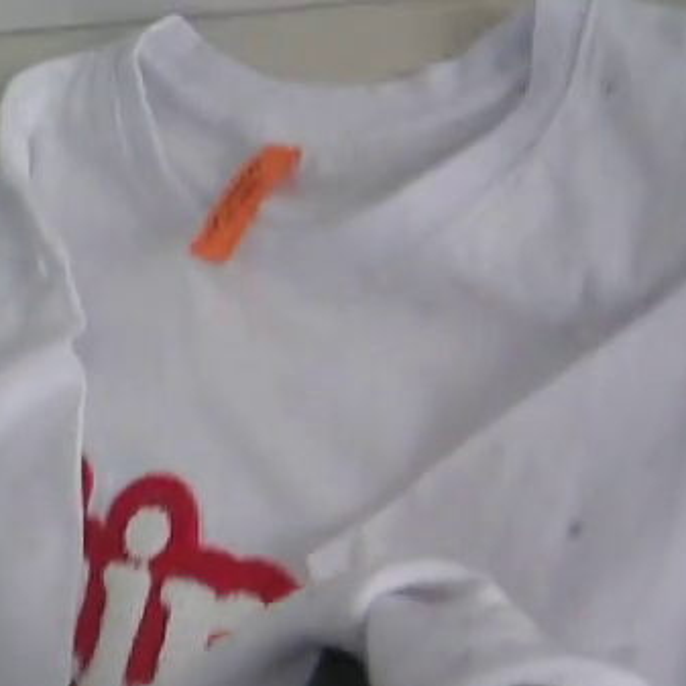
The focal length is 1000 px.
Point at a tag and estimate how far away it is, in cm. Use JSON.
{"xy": [273, 163], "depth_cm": 34.9}
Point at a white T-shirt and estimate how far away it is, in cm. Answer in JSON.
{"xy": [599, 316], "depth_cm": 28.0}
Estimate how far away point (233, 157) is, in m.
0.360
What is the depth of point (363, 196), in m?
0.332
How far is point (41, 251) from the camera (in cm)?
38.7
